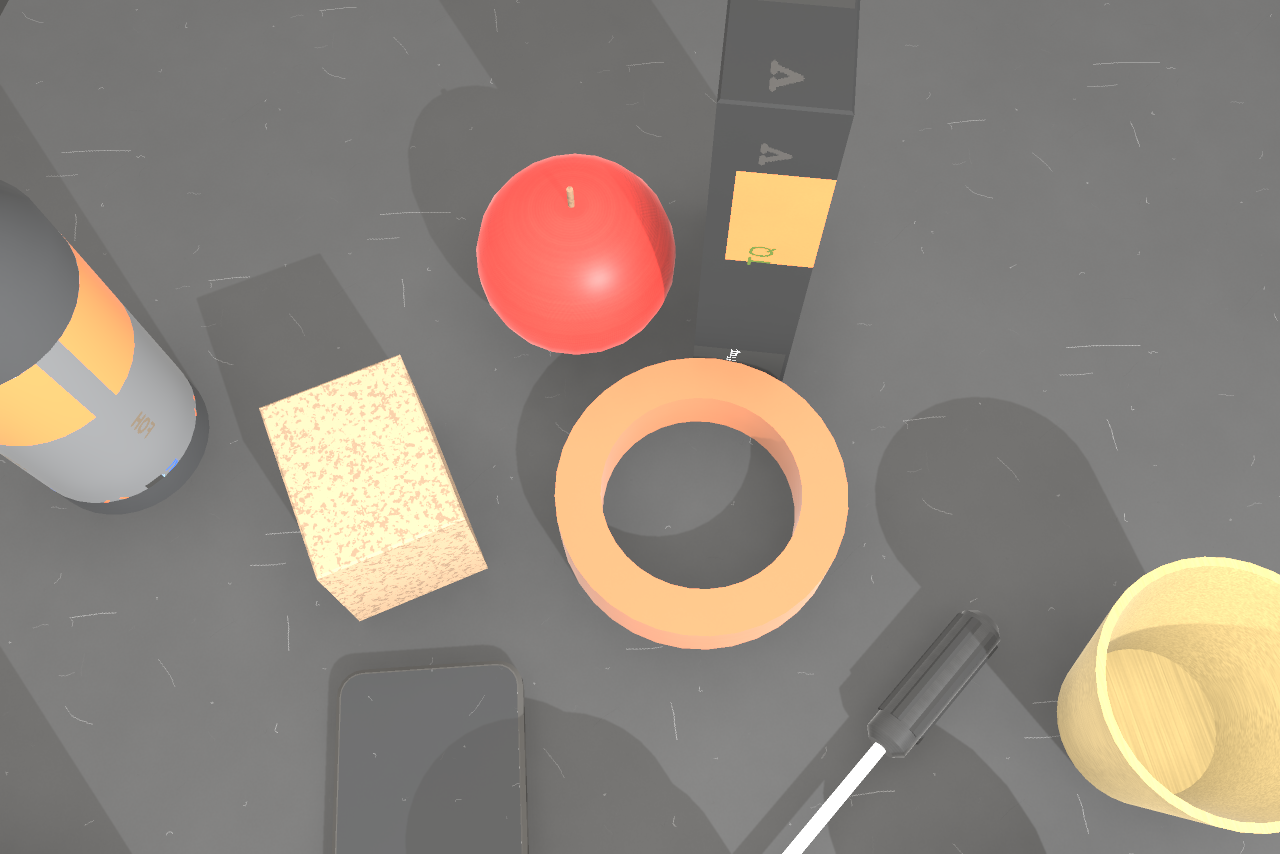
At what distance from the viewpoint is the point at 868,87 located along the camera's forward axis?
537 mm

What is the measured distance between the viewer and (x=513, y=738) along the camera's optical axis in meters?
0.419

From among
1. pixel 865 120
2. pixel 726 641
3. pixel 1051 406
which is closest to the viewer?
pixel 726 641

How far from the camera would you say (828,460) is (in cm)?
44.2

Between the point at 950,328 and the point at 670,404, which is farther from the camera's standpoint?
the point at 950,328

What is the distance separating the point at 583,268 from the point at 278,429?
4.81 inches

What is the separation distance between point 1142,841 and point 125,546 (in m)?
0.396

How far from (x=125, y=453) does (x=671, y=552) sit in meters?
0.205

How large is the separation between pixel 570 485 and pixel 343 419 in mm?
88

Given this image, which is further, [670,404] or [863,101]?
[863,101]

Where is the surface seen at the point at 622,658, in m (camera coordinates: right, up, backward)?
(-0.007, -0.087, -0.438)

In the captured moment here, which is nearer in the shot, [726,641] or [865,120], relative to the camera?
[726,641]

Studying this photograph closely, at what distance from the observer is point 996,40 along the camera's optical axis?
546 millimetres

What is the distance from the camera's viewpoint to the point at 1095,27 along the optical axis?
0.549 metres

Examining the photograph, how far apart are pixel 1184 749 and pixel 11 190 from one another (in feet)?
1.430

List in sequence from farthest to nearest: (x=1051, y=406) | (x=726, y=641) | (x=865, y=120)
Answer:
(x=865, y=120) > (x=1051, y=406) > (x=726, y=641)

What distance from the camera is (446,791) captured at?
412mm

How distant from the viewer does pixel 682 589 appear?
0.423 metres

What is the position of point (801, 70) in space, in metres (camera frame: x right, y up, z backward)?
(0.044, 0.097, -0.316)

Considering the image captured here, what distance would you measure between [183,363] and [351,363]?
0.070m

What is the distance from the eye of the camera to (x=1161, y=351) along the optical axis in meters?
0.486

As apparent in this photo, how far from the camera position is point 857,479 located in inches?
18.29

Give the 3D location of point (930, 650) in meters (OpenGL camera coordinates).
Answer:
(0.107, -0.082, -0.427)
